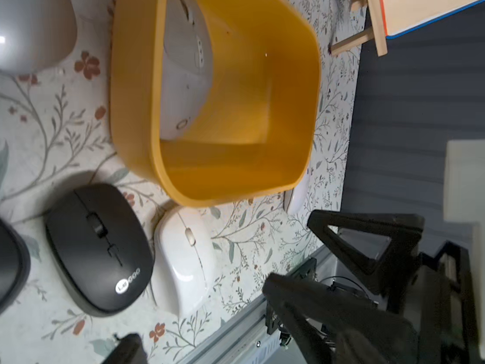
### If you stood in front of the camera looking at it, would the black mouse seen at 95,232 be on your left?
no

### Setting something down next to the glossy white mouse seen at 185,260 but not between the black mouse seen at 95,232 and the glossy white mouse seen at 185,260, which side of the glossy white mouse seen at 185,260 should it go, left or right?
right

